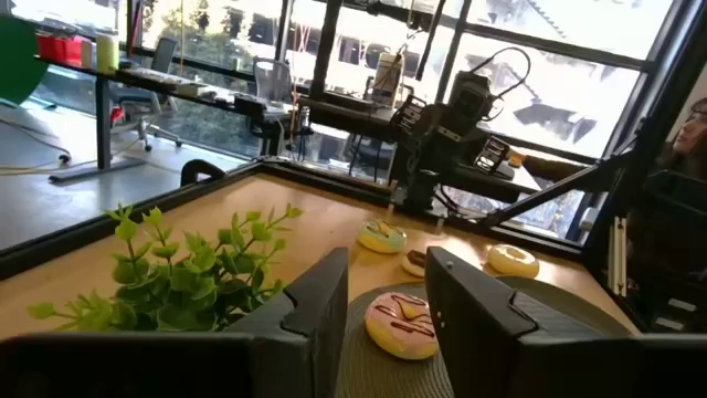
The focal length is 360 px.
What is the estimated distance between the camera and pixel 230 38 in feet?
10.59

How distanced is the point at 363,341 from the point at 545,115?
3102mm

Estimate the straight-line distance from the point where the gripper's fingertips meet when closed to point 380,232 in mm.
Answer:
478

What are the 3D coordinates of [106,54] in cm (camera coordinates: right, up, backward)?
(-140.7, 83.2, -199.0)

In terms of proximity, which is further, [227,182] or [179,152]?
[179,152]

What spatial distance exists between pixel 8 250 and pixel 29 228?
1.97 m

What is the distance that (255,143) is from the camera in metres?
3.28

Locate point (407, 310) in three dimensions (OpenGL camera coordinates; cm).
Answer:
(5.4, -11.6, -38.5)

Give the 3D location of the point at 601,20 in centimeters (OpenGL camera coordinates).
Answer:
(183.7, 136.7, -265.4)

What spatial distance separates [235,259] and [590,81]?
3364 mm

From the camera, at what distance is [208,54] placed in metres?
3.29

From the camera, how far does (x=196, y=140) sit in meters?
3.44

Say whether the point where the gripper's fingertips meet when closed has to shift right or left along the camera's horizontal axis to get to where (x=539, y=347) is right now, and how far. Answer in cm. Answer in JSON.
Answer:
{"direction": "right", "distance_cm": 1.7}

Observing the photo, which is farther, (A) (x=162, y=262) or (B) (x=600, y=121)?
(B) (x=600, y=121)

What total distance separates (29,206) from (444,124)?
2.45 meters

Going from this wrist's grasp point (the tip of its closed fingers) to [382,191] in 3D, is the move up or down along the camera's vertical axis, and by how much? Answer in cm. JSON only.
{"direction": "up", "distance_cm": 4.4}

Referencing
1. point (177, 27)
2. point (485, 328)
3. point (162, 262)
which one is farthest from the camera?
point (177, 27)

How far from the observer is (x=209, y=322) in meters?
0.17

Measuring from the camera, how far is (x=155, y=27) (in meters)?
3.29

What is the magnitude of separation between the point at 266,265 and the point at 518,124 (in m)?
3.18

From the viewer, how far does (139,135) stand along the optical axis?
3.36m

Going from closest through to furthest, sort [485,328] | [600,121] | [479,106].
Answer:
[485,328], [479,106], [600,121]

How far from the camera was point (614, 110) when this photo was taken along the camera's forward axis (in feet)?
9.21

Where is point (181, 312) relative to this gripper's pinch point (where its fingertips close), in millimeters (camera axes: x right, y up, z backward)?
(-90, -31, -52)

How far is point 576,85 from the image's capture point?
2809mm

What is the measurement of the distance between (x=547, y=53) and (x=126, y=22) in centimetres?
369.2

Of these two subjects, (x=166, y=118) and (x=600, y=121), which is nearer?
(x=600, y=121)
